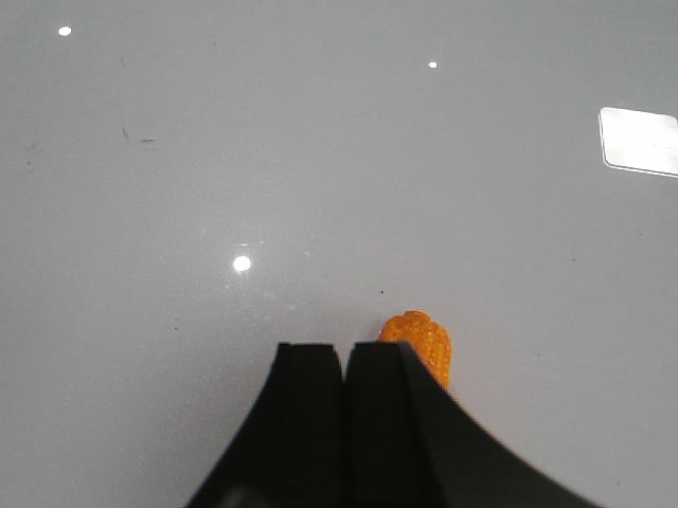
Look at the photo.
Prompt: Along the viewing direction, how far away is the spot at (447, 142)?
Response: 17.7 inches

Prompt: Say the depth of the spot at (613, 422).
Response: 12.7 inches

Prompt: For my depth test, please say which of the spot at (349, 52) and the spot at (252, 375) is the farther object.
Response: The spot at (349, 52)

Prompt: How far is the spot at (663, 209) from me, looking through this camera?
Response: 16.3 inches

